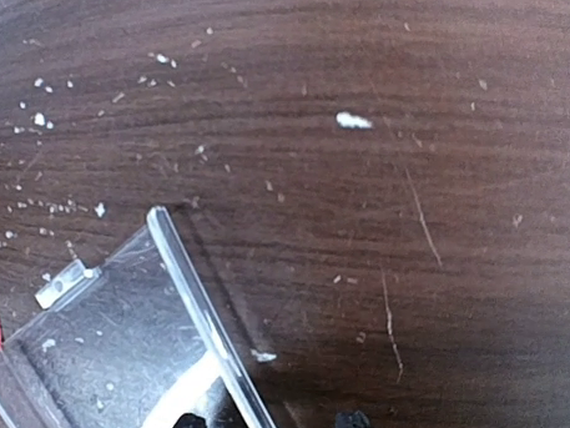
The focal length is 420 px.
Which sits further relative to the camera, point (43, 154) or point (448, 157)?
point (43, 154)

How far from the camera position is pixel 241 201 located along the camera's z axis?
0.110m

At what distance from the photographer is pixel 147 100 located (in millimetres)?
119

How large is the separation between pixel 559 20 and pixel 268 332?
12.4 cm

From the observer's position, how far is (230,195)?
0.362 ft

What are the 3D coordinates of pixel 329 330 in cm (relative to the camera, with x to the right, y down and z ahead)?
(1.1, 2.8, 10.1)

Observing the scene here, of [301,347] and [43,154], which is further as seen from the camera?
[43,154]

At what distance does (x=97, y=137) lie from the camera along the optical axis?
0.121m

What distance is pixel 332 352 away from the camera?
0.329 feet

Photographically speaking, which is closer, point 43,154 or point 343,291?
point 343,291

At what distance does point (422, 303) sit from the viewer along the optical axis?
98mm

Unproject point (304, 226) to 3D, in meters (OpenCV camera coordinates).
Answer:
(0.005, 0.003, 0.106)

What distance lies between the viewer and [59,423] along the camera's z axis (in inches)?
4.34

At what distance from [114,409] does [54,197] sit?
0.068 meters

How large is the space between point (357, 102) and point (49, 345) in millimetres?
116

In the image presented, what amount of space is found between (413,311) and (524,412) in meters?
0.042

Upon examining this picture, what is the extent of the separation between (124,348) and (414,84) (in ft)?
0.353

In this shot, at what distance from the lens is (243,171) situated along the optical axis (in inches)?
4.36

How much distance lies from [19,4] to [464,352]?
204mm

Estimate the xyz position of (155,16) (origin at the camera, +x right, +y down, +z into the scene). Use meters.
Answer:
(-0.042, -0.065, 0.124)

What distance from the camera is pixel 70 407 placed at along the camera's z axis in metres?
0.110
